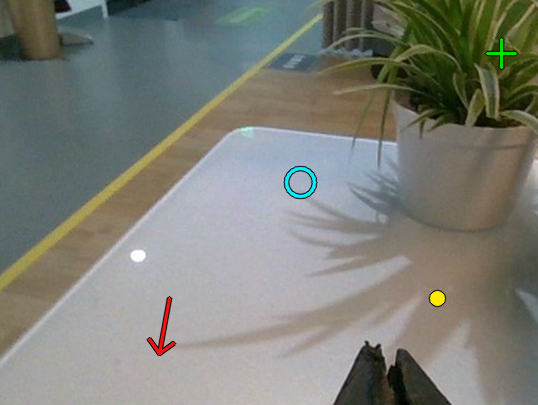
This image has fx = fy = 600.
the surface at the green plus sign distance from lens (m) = 0.57
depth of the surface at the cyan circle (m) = 0.78
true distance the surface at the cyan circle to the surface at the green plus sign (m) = 0.31
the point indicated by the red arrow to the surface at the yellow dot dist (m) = 0.26
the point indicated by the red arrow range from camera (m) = 0.51
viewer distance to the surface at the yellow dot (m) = 0.56
